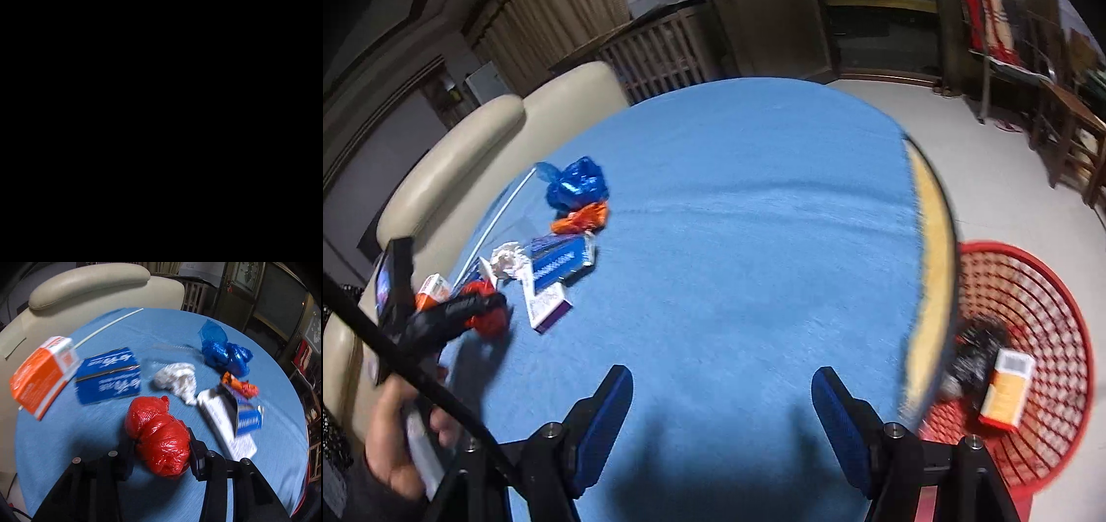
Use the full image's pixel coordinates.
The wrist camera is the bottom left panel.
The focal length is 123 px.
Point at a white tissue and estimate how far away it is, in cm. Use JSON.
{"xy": [176, 380], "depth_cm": 15.8}
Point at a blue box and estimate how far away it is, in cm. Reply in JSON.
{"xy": [108, 378], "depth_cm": 14.4}
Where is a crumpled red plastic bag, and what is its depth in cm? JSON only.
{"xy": [158, 436], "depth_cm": 8.8}
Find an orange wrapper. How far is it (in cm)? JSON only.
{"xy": [239, 384], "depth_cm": 17.7}
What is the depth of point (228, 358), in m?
0.192
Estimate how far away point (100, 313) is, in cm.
35.7
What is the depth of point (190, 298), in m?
1.376
